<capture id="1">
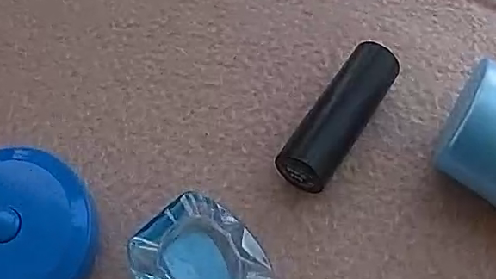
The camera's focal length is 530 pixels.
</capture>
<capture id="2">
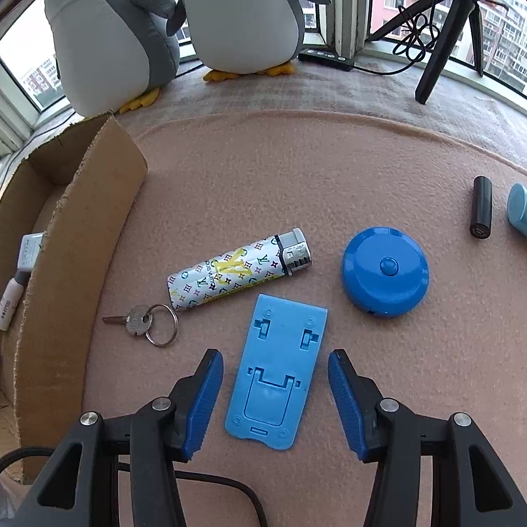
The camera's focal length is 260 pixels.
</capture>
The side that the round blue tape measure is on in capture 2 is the right.
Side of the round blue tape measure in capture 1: left.
